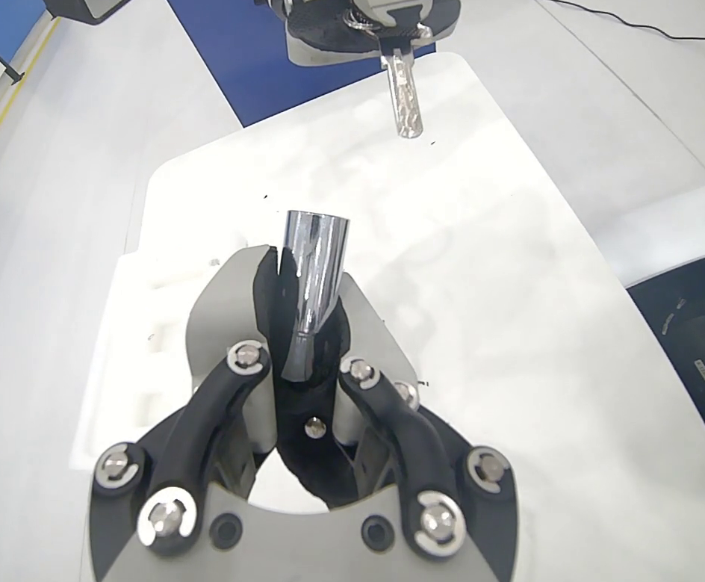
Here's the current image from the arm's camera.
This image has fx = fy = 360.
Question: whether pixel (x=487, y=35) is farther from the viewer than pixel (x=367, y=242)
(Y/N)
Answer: Y.

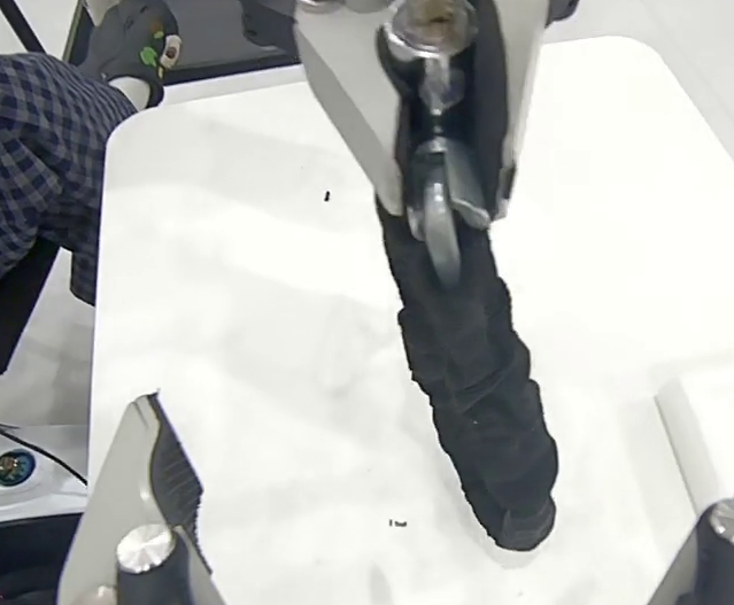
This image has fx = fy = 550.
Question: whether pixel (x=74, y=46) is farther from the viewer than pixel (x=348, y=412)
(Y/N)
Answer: Y.

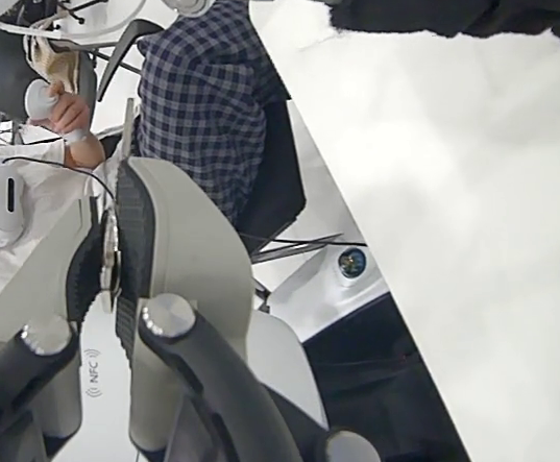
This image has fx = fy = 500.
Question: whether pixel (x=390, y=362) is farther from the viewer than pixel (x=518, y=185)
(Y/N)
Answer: Y.

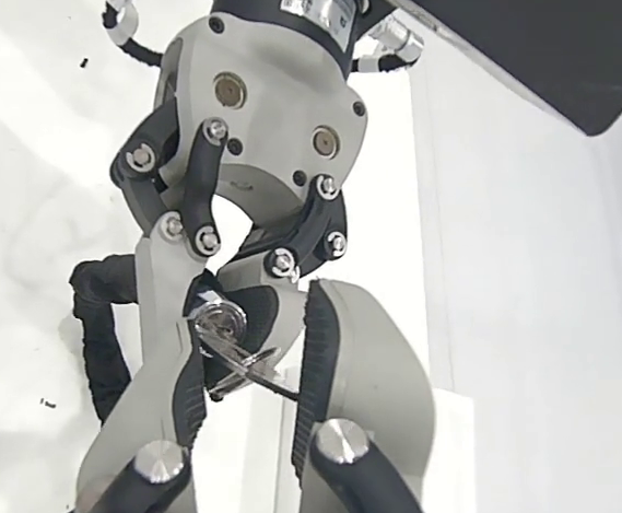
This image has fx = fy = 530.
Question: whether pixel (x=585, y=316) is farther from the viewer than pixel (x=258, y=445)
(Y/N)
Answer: Y.

